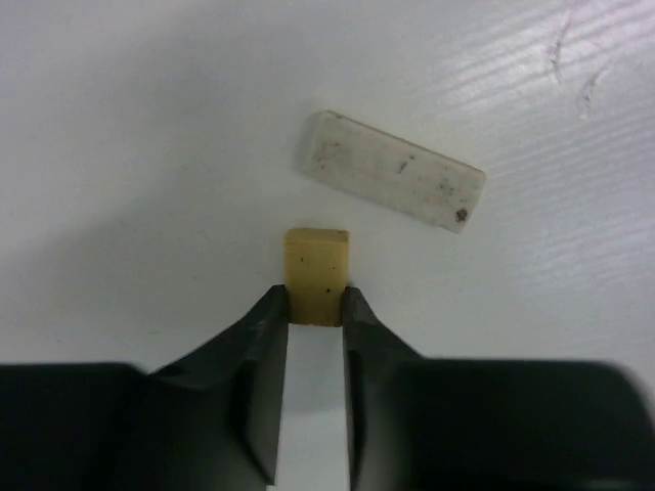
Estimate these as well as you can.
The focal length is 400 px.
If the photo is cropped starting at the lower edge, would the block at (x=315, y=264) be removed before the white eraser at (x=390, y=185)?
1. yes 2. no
1
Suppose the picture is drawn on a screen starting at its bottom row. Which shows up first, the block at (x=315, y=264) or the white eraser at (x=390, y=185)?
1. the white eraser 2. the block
2
